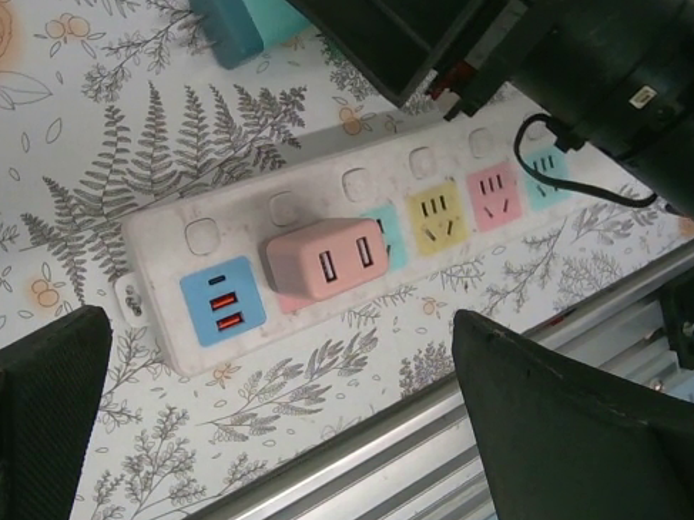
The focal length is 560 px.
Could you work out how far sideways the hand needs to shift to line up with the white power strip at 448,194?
right by 9.2 centimetres

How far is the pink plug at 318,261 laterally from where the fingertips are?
right by 1.6 centimetres

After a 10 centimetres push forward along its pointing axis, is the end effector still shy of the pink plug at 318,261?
no

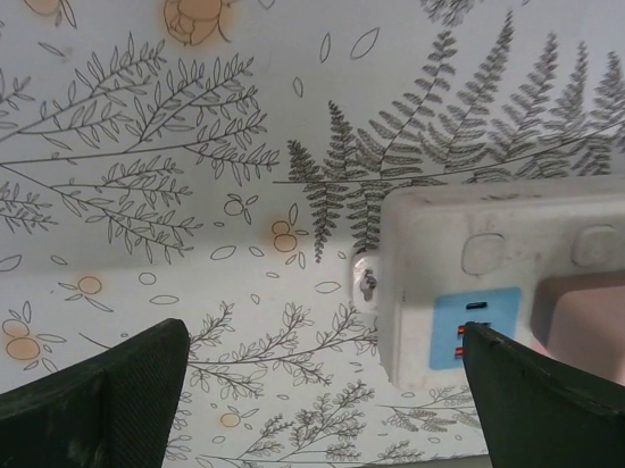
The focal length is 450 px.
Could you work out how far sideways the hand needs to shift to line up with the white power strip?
right by 5.0 centimetres

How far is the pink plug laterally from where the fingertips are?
right by 8.7 centimetres

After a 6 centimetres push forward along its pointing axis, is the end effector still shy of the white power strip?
no

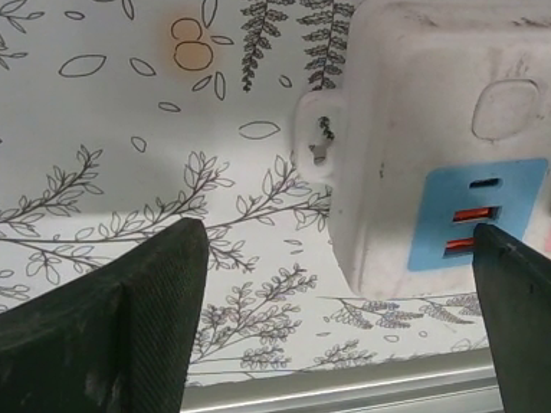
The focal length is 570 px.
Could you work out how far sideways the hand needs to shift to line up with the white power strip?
right by 2.9 centimetres

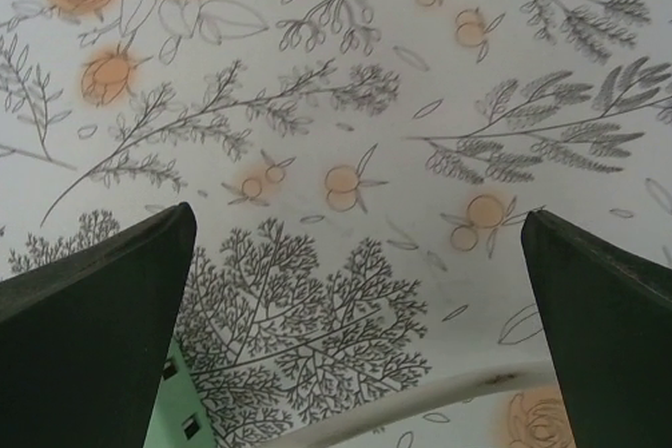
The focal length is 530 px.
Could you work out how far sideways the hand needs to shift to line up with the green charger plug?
left by 4.9 centimetres

